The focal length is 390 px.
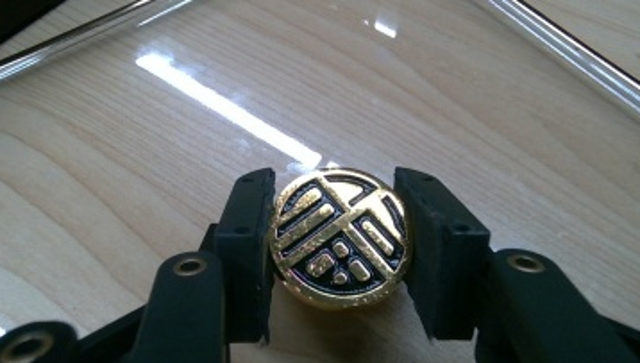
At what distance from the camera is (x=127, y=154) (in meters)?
0.126

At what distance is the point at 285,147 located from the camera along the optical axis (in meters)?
0.131

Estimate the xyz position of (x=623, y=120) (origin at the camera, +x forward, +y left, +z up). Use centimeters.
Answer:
(14.6, -11.1, 2.2)

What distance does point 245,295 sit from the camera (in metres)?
0.074

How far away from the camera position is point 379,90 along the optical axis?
145mm

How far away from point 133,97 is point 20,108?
0.128ft

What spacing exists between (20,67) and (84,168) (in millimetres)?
56

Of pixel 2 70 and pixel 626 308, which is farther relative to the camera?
pixel 2 70

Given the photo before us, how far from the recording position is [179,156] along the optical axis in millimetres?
127

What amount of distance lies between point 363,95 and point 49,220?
0.112 m

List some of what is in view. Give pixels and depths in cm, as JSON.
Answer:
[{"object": "round gold-and-black knob", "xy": [340, 242], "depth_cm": 8.7}]

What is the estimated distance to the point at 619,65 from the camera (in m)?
0.159

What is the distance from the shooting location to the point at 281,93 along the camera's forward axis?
0.464 ft

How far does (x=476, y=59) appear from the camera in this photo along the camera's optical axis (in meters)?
0.155

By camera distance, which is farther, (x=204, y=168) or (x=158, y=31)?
(x=158, y=31)

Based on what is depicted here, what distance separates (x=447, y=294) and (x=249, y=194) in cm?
4.6

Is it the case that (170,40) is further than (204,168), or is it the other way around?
(170,40)

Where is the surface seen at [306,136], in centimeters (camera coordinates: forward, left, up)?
(13.4, 0.5, 1.5)
